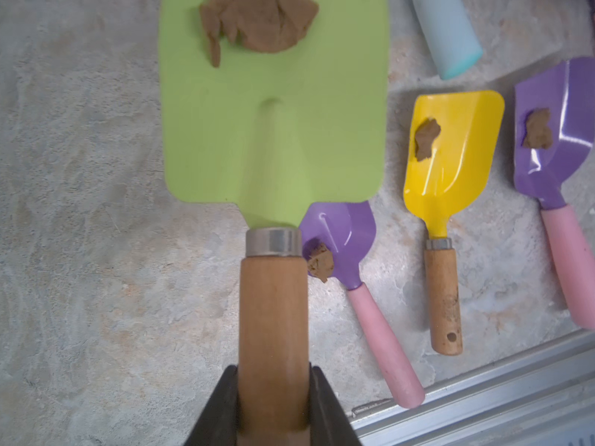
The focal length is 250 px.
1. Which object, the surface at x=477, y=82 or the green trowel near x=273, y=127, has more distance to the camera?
surface at x=477, y=82
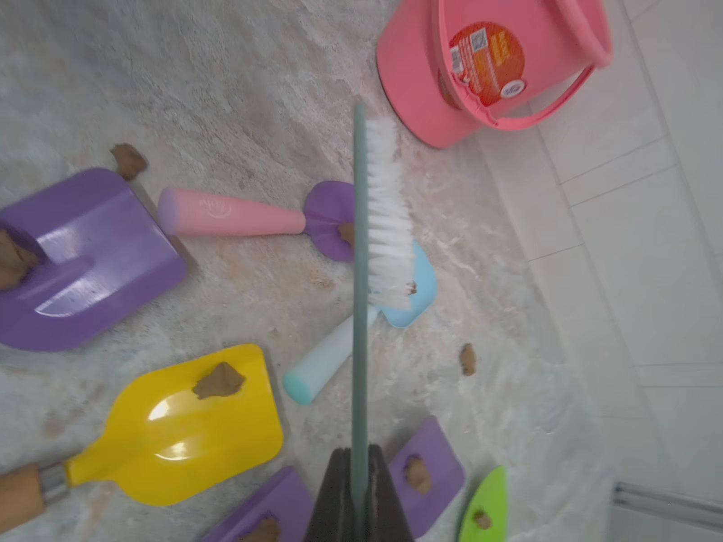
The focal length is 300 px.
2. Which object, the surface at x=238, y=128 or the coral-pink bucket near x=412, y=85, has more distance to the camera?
coral-pink bucket near x=412, y=85
